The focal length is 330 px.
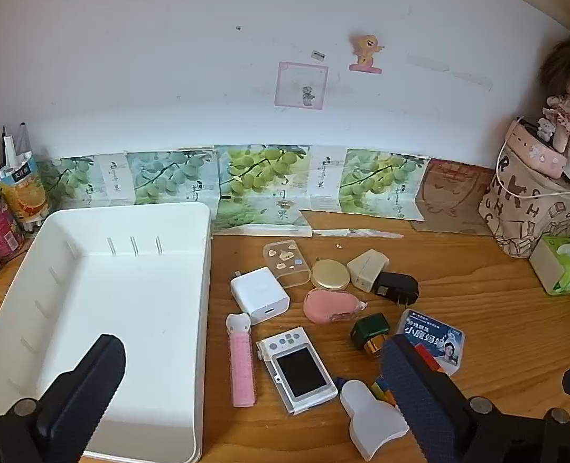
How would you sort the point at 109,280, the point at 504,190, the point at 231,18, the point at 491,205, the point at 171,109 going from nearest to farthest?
the point at 231,18, the point at 109,280, the point at 171,109, the point at 504,190, the point at 491,205

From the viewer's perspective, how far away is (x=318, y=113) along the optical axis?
0.476 m

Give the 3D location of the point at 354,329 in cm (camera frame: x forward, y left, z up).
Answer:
(35.9, -8.2, -11.2)

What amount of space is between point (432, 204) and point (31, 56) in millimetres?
768

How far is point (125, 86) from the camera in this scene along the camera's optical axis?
0.416 m

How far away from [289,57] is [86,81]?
0.311 metres

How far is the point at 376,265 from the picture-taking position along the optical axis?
0.436 m

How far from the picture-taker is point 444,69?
42.8 cm

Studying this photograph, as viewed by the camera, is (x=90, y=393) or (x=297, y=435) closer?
(x=90, y=393)

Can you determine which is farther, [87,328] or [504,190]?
[504,190]

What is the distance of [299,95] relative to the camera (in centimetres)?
45.6

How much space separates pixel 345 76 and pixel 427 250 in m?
0.303

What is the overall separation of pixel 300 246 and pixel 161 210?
0.208 m

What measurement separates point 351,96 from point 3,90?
591 mm

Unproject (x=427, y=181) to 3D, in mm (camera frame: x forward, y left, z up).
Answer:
(568, -269, 95)

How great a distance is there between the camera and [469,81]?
0.438 m

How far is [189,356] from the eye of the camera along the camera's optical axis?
338 mm

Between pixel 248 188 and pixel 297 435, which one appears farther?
pixel 248 188

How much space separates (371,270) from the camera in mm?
431

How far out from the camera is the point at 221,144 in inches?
19.65

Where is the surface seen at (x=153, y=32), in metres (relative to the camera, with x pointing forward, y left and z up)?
(0.368, 0.176, 0.285)

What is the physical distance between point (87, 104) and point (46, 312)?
327 mm

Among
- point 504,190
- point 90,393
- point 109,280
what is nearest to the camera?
point 90,393
